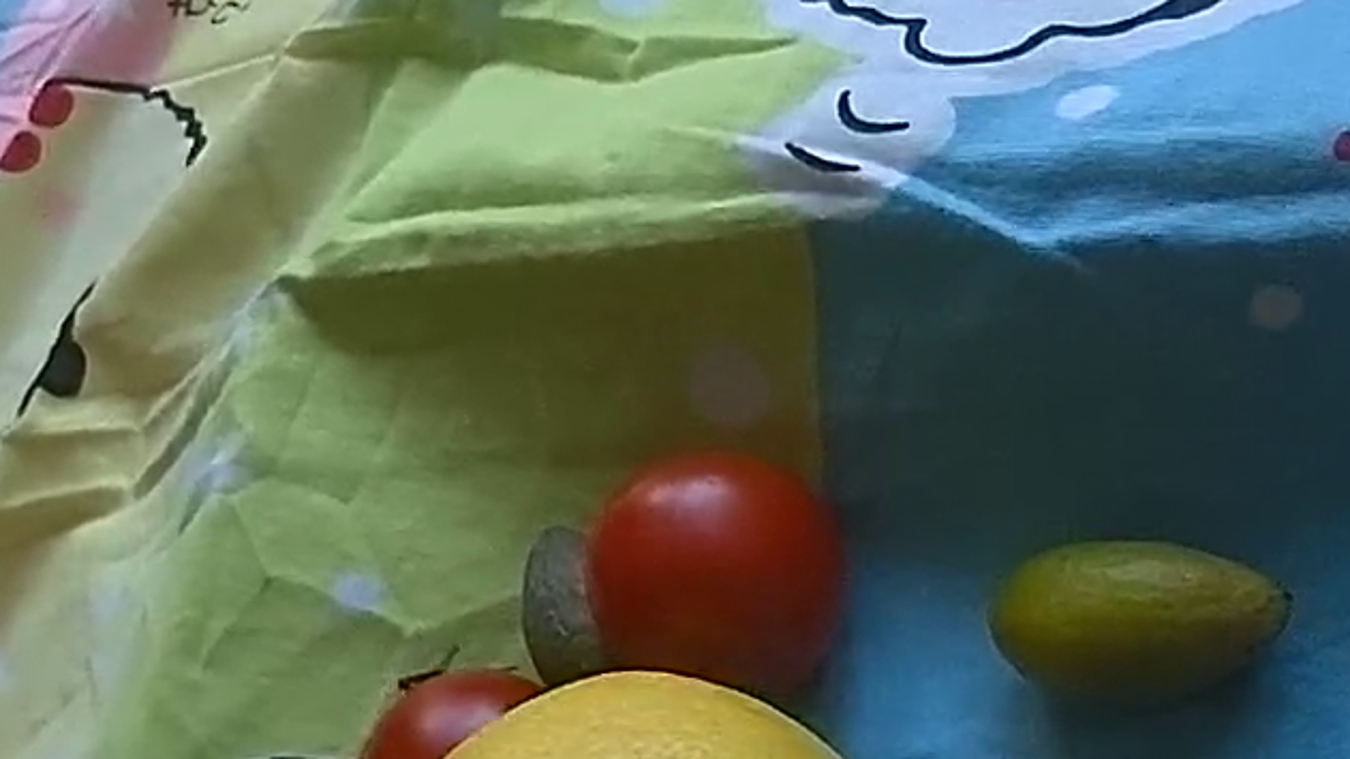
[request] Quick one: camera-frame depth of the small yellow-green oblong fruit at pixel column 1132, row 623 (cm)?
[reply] 13.6 cm
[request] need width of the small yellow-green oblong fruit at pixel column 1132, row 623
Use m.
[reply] 0.017 m
